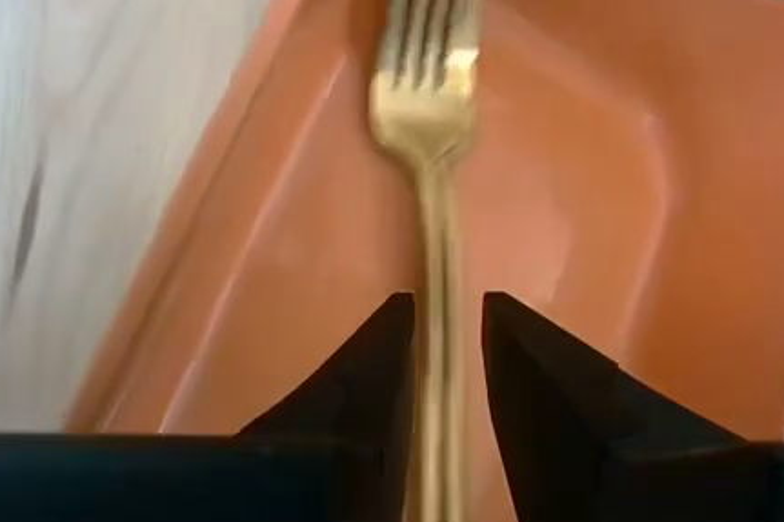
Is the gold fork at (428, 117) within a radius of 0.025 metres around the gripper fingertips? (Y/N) N
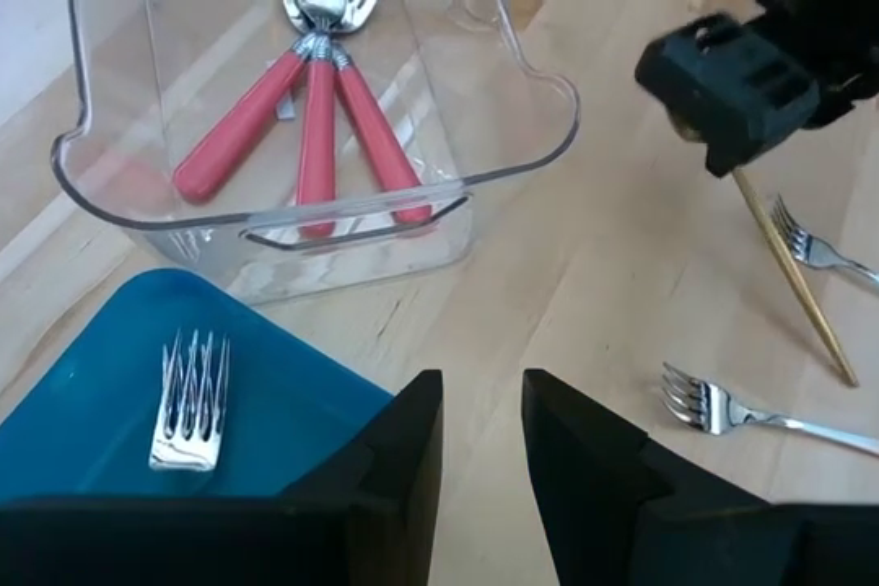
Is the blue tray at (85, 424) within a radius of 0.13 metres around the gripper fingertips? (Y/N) N
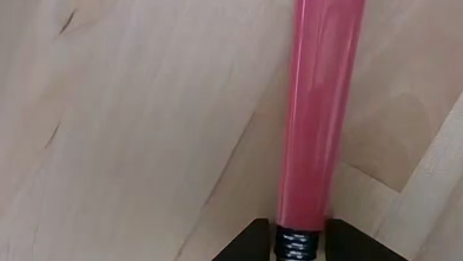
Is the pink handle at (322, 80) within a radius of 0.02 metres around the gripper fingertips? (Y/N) N
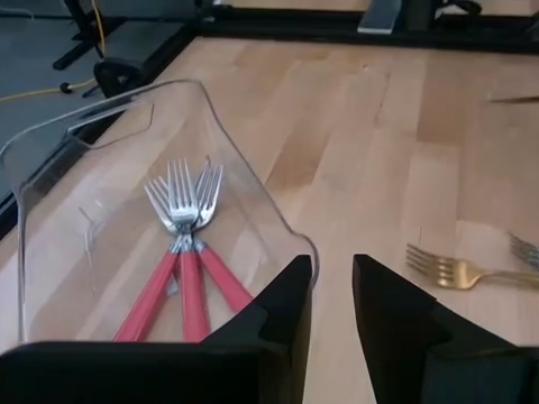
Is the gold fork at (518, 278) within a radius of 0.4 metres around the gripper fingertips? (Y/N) Y
